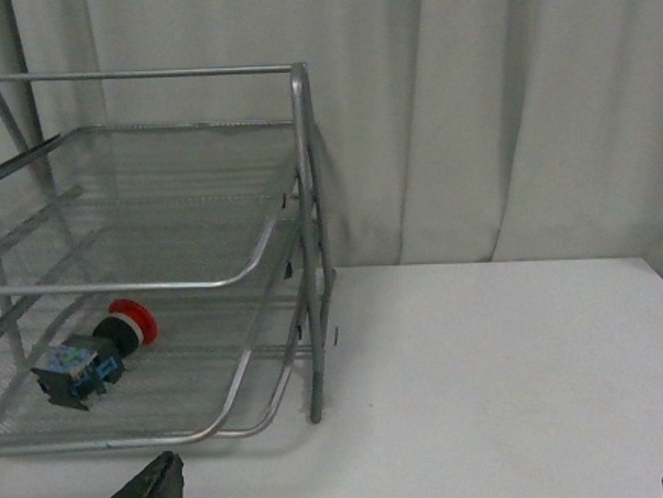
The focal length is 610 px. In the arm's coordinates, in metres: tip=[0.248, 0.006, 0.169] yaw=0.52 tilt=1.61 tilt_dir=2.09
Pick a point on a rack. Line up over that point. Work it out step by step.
Rack: at (305, 173)
Where the gripper would land: below the picture
Error right in the picture ≈ -0.050 m
Error up in the picture ≈ 0.386 m
Picture right, in the arm's axes = (cos(yaw), sin(yaw)) = (cos(0.52), sin(0.52)) = (0.868, 0.497)
Picture up, in the arm's axes = (-sin(yaw), cos(yaw)) = (-0.497, 0.868)
Move = error right × picture right + error up × picture up = -0.050 × (0.868, 0.497) + 0.386 × (-0.497, 0.868) = (-0.235, 0.310) m
Target = tip + move = (0.248, 0.006) + (-0.235, 0.310) = (0.013, 0.316) m
Distance to move = √((-0.235)² + 0.310²) = 0.389 m
Lined up to begin with (within 0.02 m)? 0.389 ≥ 0.02, so no
